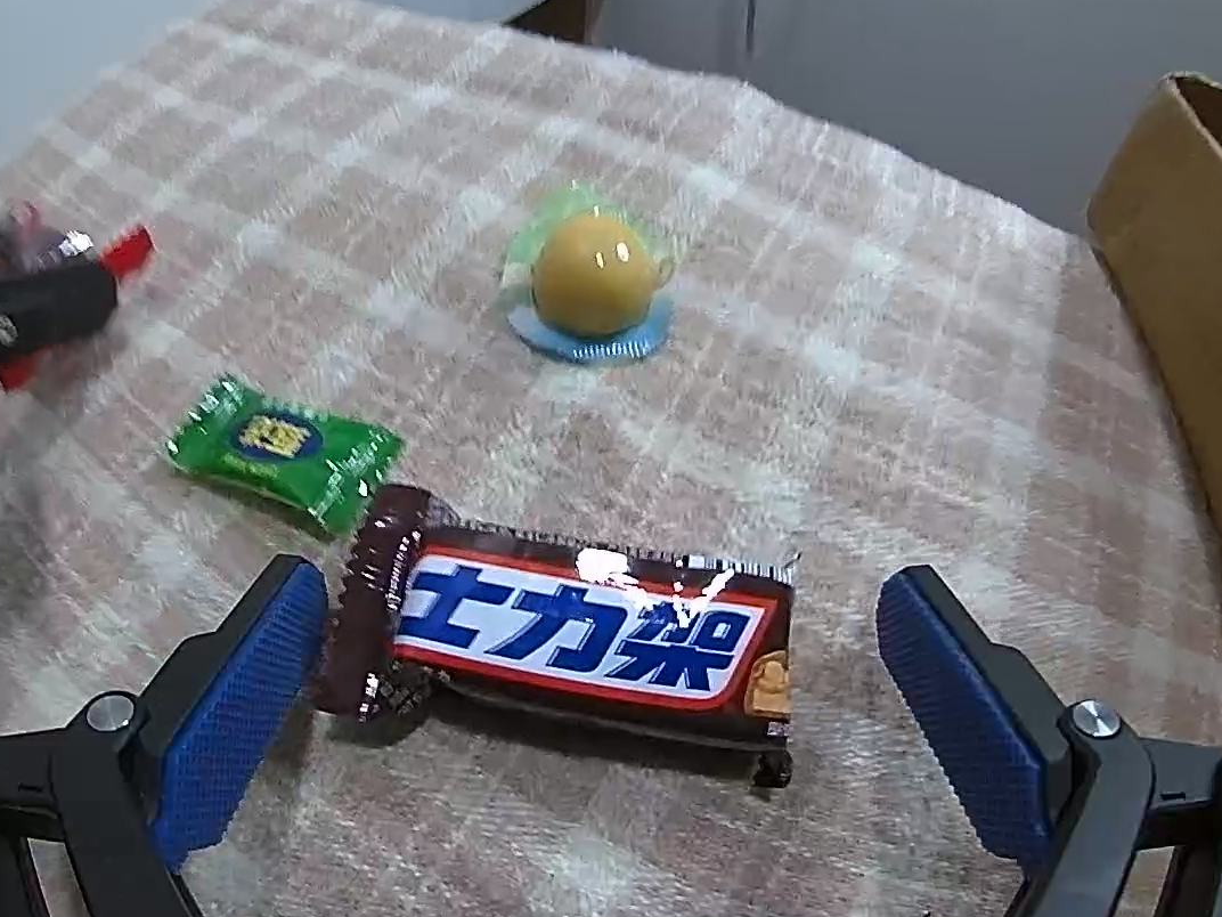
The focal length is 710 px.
**Question:** After mirroring the image left-to-right, is the green candy packet at pixel column 310, row 461 on the left or right side?
[1] right
[2] left
**Answer:** [1] right

**Question:** Would lifting the green candy packet at pixel column 310, row 461 straight up in the picture leave it on the left side of the image?
[1] no
[2] yes
**Answer:** [2] yes

